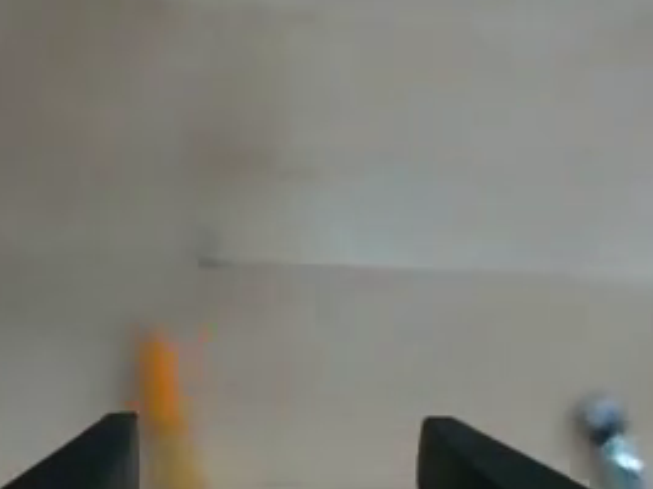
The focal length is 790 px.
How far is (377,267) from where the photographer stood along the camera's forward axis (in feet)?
0.524

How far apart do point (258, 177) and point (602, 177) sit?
0.241ft

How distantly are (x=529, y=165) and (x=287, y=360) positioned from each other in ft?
0.202

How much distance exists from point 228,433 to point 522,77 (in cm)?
8.9

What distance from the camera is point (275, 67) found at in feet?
0.470

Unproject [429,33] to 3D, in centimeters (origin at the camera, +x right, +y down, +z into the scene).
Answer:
(1.8, -3.8, 15.2)

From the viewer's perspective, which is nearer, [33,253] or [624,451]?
[33,253]

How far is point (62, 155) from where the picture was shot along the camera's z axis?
0.133 m

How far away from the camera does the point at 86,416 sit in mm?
144

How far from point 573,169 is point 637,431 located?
6.7 cm

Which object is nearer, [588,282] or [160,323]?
[160,323]

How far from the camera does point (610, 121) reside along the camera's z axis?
0.561 ft

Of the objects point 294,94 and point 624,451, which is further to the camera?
point 624,451

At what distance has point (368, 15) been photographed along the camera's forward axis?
0.147 metres

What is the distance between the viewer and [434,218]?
0.531 ft

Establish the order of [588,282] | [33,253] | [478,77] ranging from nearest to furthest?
[33,253] → [478,77] → [588,282]

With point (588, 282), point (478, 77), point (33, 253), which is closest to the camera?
point (33, 253)

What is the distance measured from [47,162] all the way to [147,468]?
63 millimetres

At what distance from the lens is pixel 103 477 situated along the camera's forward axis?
0.078 m

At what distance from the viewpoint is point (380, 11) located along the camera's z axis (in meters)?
0.148

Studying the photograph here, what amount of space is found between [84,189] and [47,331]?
0.027 metres

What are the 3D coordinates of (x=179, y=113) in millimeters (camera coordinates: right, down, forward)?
(-26, -23, 139)

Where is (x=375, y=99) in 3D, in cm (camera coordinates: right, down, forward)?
(0.8, -2.6, 15.2)
